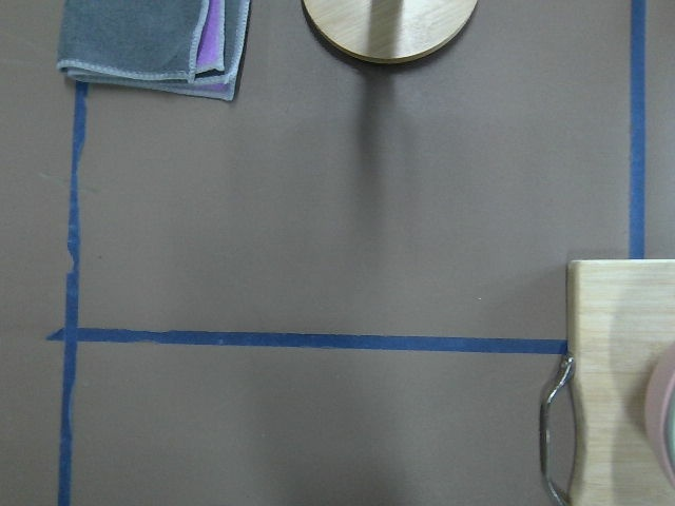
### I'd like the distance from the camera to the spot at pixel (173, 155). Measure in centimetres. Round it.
36 cm

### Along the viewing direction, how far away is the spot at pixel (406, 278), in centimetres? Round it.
35 cm

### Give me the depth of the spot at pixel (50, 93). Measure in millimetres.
368 mm

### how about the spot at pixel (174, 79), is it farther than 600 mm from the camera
no

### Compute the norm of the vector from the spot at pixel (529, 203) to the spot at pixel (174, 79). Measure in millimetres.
268 mm

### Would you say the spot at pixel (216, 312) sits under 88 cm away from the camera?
yes

